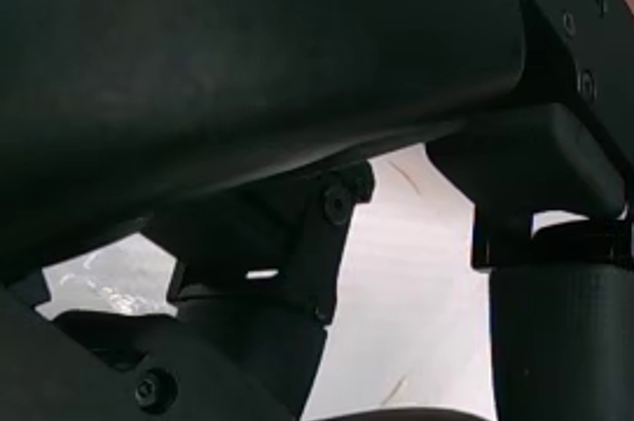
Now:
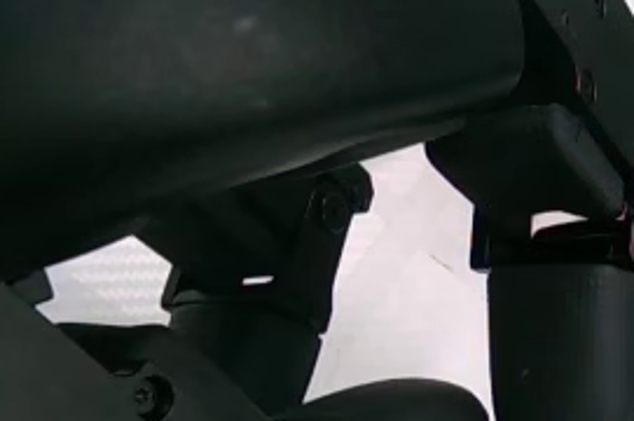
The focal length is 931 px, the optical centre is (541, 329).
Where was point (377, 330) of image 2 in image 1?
[467, 386]
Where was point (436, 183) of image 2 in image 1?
hidden
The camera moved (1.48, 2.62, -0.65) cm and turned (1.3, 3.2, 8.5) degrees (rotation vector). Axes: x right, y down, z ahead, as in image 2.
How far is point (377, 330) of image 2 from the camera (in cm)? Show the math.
Match in image 1: (467, 386)
Lens distortion: small
With the camera's turn undone = (467, 386) rotated by (-1.3, -3.2, -8.5) degrees = (425, 422)
Parallax in y = 422 - 330 = 92 px
Pixels from centre = 422 - 329 = 93 px
Depth = (focal length * move down - pixels from centre * move ahead) / parallax = (931 * 2.62 - 93 * (-0.65)) / 92 = (2439.22 - (-60.45)) / 92 = 2499.67 / 92 = 27.2 cm
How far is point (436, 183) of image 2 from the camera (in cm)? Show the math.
Match in image 1: hidden, so can't triangulate
Depth by eye: about 31.3 cm
